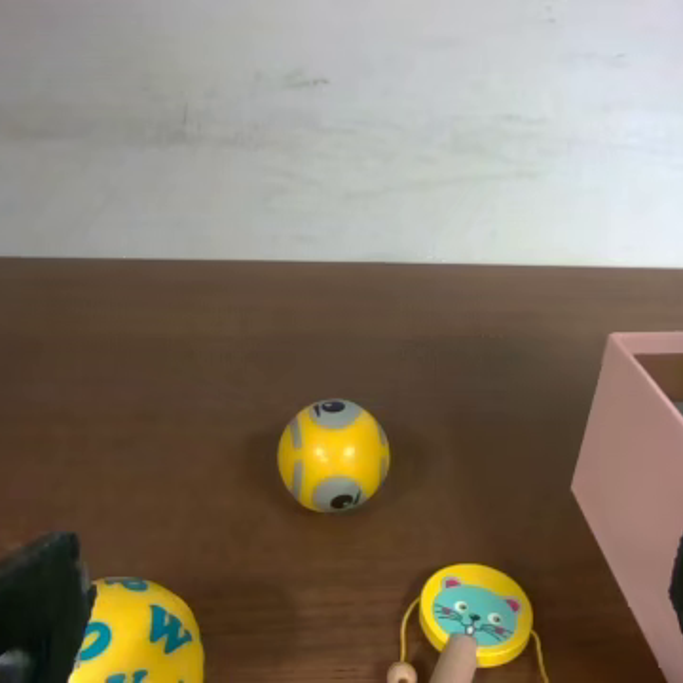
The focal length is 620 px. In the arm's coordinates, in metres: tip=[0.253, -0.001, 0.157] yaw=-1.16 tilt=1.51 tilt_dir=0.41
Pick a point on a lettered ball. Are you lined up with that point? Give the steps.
Lettered ball: pixel (332, 456)
Spot straight below the gripper: below the picture
Gap right in the picture ≈ -0.021 m
Gap up in the picture ≈ 0.170 m
Picture right, in the arm's axes = (cos(yaw), sin(yaw)) = (cos(-1.16), sin(-1.16)) = (0.399, -0.917)
Picture up, in the arm's axes = (-sin(yaw), cos(yaw)) = (0.917, 0.399)
Move = gap right × picture right + gap up × picture up = -0.021 × (0.399, -0.917) + 0.170 × (0.917, 0.399) = (0.148, 0.087) m
Goal = tip + move = (0.253, -0.001) + (0.148, 0.087) = (0.401, 0.086) m
Distance to move = √(0.148² + 0.087²) = 0.172 m
Lined up (within 0.02 m)? 0.172 ≥ 0.02, so no
